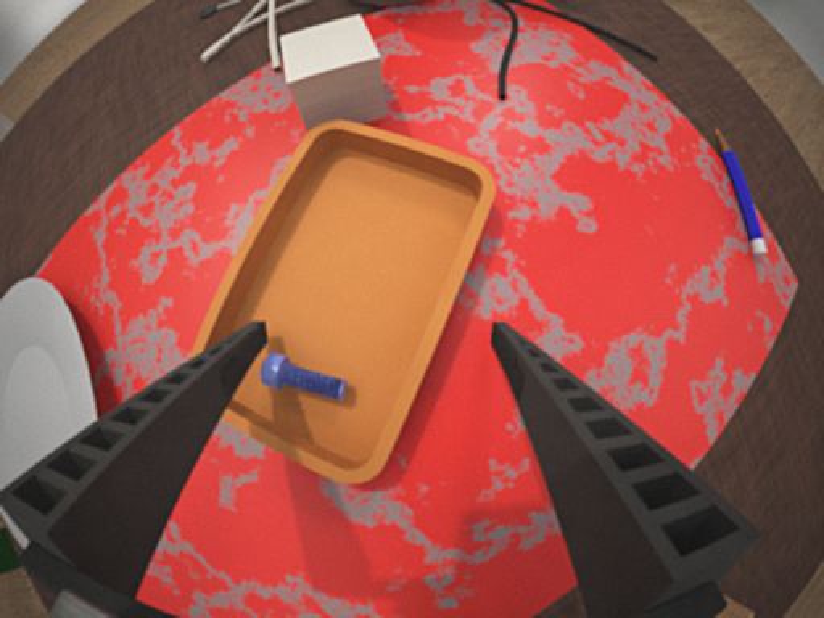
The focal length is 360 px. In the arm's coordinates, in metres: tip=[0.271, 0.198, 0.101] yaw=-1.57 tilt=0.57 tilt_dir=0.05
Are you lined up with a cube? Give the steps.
Cube: pixel (335, 73)
Where the gripper would land: (378, 335)
Gap right in the image ~ -0.018 m
Gap up in the image ~ 0.099 m
Image right, in the arm's axes = (cos(yaw), sin(yaw)) = (cos(-1.57), sin(-1.57)) = (0.001, -1.000)
Image up, in the arm's axes = (-sin(yaw), cos(yaw)) = (1.000, 0.001)
Move = gap right * image right + gap up * image up = -0.018 * (0.001, -1.000) + 0.099 * (1.000, 0.001) = (0.099, 0.018) m
Goal = tip + move = (0.271, 0.198) + (0.099, 0.018) = (0.370, 0.216) m
Distance to move = sqrt(0.099**2 + 0.018**2) = 0.101 m
Lined up (within 0.02 m)? 0.101 >= 0.02, so no
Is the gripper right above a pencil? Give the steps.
Pencil: pixel (742, 198)
Where the gripper would land: (378, 335)
Gap right in the image ~ 0.207 m
Gap up in the image ~ 0.075 m
Image right, in the arm's axes = (cos(yaw), sin(yaw)) = (cos(-1.57), sin(-1.57)) = (0.001, -1.000)
Image up, in the arm's axes = (-sin(yaw), cos(yaw)) = (1.000, 0.001)
Move = gap right * image right + gap up * image up = 0.207 * (0.001, -1.000) + 0.075 * (1.000, 0.001) = (0.075, -0.207) m
Goal = tip + move = (0.271, 0.198) + (0.075, -0.207) = (0.346, -0.009) m
Distance to move = sqrt(0.075**2 + (-0.207)**2) = 0.220 m
Lined up (within 0.02 m)? 0.220 >= 0.02, so no
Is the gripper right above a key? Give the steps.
Key: pixel (216, 8)
Where the gripper would land: (378, 335)
Gap right in the image ~ -0.146 m
Gap up in the image ~ 0.259 m
Image right, in the arm's axes = (cos(yaw), sin(yaw)) = (cos(-1.57), sin(-1.57)) = (0.001, -1.000)
Image up, in the arm's axes = (-sin(yaw), cos(yaw)) = (1.000, 0.001)
Move = gap right * image right + gap up * image up = -0.146 * (0.001, -1.000) + 0.259 * (1.000, 0.001) = (0.259, 0.146) m
Goal = tip + move = (0.271, 0.198) + (0.259, 0.146) = (0.530, 0.344) m
Distance to move = sqrt(0.259**2 + 0.146**2) = 0.297 m
Lined up (within 0.02 m)? 0.297 >= 0.02, so no
